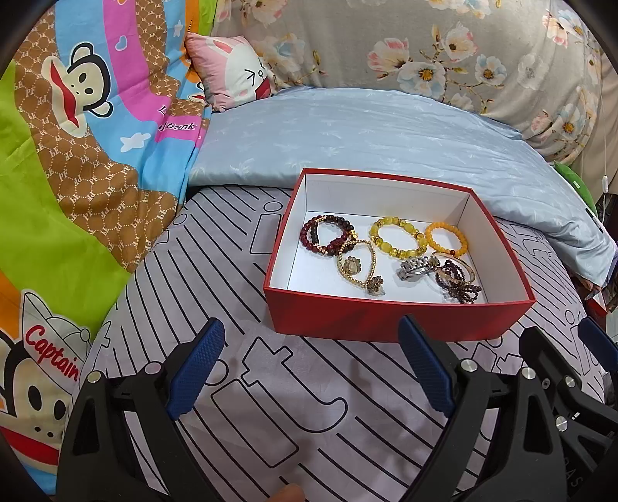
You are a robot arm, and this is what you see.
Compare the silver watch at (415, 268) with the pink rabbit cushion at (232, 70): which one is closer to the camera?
The closer one is the silver watch.

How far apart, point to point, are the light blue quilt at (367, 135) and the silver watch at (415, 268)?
I'd say 34.8 centimetres.

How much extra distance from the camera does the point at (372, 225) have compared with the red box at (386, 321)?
By about 14.0 centimetres.

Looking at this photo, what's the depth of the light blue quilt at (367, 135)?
45.4 centimetres or so.

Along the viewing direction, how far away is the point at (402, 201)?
Depth: 28.8 centimetres.

